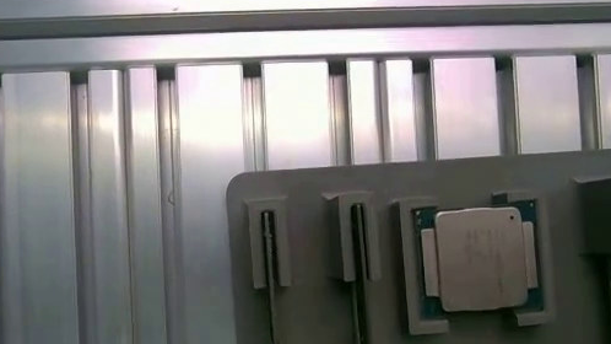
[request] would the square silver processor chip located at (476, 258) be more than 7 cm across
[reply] No
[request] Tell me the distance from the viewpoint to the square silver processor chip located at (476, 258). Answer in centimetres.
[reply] Depth: 20.3 cm.
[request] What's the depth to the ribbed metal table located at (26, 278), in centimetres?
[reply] The depth is 21.7 cm.
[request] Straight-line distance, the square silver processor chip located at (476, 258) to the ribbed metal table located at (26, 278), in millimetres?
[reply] I'd say 198 mm.
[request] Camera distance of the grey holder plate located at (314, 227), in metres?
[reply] Estimated at 0.215 m.
